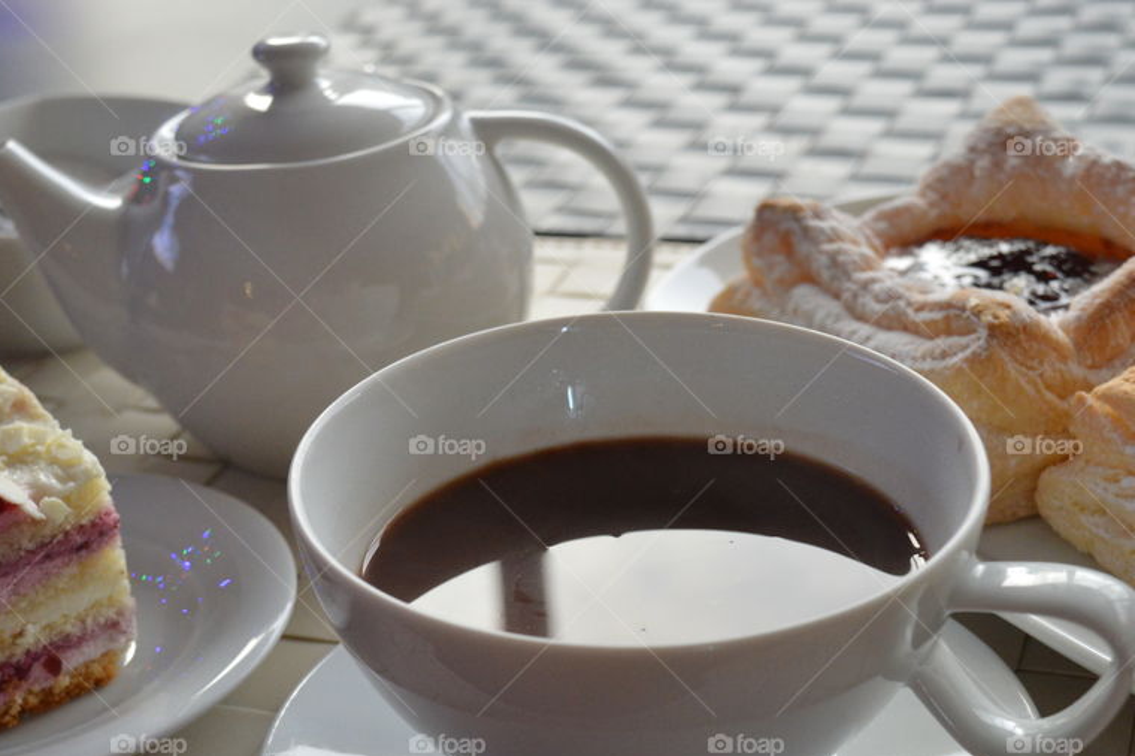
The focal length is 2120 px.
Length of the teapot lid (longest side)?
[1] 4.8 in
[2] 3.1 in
2
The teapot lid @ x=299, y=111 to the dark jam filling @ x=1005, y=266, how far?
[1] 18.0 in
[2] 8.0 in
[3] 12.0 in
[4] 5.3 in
2
